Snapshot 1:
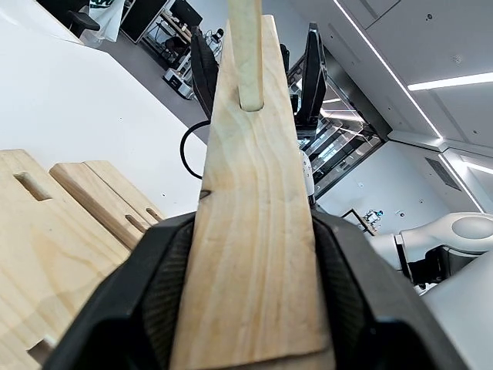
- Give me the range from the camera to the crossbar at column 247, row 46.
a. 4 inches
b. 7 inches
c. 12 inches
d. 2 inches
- a.
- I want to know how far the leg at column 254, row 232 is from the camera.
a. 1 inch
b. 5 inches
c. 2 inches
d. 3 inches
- d.
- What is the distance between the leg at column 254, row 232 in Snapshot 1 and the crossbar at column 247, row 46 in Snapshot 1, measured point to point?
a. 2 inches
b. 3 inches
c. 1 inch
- b.
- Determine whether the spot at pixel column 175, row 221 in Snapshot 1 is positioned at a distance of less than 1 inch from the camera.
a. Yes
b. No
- b.
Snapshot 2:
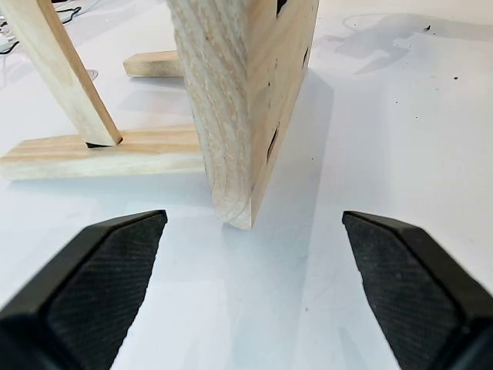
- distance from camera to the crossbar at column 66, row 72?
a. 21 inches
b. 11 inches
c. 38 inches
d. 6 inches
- d.
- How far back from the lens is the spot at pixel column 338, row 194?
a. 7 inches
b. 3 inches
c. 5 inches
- a.
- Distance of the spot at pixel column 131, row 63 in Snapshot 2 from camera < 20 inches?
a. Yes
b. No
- a.
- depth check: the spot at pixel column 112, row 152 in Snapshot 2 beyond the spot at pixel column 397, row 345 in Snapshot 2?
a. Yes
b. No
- a.
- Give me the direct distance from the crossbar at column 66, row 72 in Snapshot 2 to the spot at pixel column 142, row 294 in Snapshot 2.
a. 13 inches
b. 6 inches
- b.
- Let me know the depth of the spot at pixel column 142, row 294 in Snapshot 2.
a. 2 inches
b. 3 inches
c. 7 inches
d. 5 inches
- b.
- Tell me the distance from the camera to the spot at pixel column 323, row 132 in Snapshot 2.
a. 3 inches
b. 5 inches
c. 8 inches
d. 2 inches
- c.
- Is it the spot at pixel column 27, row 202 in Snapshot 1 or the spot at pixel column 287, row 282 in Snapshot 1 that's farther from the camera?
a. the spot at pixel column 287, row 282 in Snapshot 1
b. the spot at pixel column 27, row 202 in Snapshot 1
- b.
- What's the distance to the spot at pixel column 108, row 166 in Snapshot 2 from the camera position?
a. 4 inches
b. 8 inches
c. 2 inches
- b.
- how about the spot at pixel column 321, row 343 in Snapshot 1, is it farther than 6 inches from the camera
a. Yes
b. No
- b.
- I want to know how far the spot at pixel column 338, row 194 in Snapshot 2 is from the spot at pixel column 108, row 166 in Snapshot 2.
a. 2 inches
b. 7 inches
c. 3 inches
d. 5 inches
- b.
